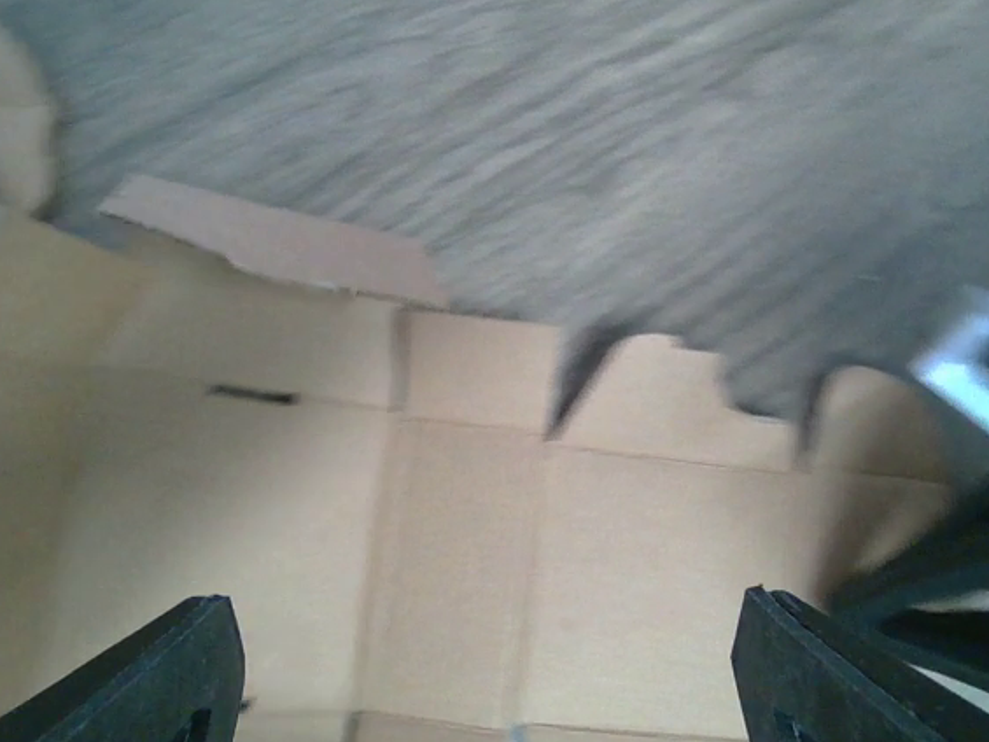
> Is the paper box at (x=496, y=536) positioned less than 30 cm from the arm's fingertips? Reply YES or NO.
YES
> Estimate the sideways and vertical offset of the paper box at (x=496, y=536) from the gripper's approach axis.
right 0.3 cm; down 8.7 cm
